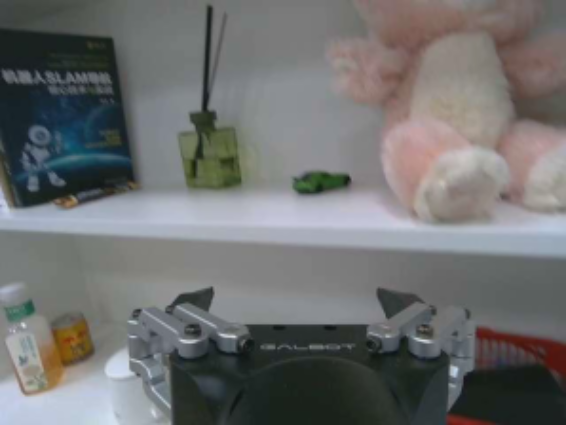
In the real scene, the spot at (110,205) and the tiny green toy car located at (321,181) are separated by 11.2 inches, point to point.
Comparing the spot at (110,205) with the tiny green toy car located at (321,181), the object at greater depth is the spot at (110,205).
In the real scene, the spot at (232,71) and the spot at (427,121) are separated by 12.5 inches, point to point.
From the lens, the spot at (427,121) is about 10.8 inches away.
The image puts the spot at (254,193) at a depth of 17.2 inches.
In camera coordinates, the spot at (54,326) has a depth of 25.5 inches.
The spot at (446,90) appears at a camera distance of 11.5 inches.
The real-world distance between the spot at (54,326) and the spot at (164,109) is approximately 18.0 inches.
